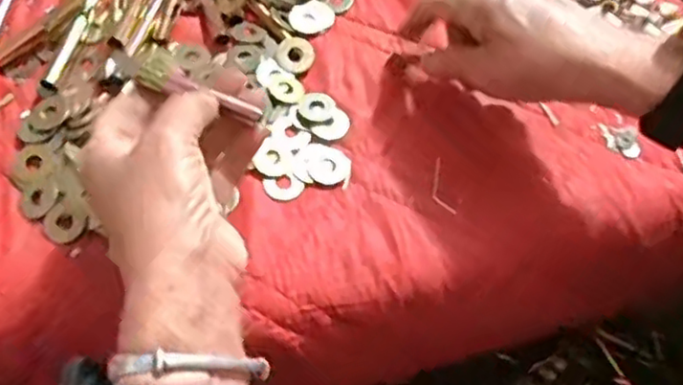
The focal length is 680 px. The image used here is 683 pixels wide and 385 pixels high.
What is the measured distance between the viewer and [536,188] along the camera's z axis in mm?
424

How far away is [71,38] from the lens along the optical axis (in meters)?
0.465

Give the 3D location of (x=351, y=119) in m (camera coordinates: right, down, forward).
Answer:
(0.007, -0.048, 0.443)

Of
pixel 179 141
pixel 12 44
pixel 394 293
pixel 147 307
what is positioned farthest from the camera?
pixel 12 44

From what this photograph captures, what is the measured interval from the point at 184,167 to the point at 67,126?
17.3cm

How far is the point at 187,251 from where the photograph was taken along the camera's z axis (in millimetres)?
284

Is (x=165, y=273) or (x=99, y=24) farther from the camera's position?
(x=99, y=24)

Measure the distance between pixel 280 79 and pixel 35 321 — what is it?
0.207 meters

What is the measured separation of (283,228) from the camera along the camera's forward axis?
40.1 cm

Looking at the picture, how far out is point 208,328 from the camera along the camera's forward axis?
282 millimetres

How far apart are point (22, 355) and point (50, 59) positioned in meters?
0.198

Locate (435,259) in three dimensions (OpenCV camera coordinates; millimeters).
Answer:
(55, 39, 395)

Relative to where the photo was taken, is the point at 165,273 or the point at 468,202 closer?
the point at 165,273

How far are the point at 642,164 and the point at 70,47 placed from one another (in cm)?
38.7

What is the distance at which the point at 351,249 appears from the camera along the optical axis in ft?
1.292

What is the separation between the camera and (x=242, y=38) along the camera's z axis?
1.534ft

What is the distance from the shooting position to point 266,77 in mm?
449

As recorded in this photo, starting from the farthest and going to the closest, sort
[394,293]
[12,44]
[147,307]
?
[12,44], [394,293], [147,307]

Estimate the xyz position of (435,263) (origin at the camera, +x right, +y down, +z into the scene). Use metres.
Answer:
(0.054, 0.041, 0.394)

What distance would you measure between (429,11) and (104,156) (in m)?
0.212

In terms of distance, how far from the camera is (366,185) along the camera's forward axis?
1.378ft

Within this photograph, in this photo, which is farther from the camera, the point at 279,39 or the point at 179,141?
the point at 279,39

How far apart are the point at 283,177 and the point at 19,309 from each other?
16.5 cm
